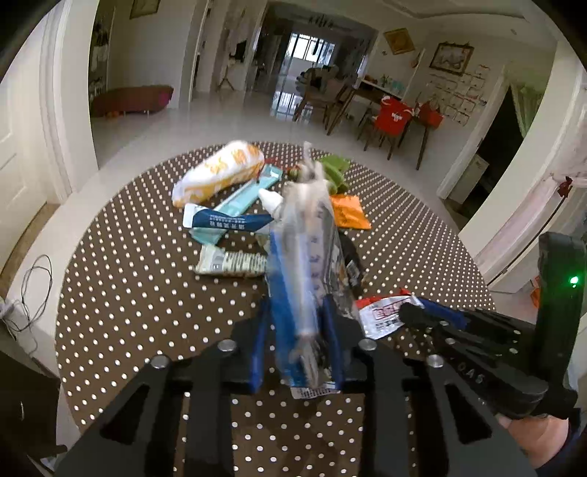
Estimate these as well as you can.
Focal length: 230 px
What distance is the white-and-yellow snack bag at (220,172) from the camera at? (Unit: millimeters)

approximately 224 mm

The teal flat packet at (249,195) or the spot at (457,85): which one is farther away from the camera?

the spot at (457,85)

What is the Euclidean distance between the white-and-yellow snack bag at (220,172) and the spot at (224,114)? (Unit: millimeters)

approximately 2809 mm

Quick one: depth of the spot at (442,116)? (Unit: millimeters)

approximately 2377 mm

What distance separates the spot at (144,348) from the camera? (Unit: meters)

approximately 0.117 m

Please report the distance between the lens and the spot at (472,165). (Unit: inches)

approximately 86.7 in

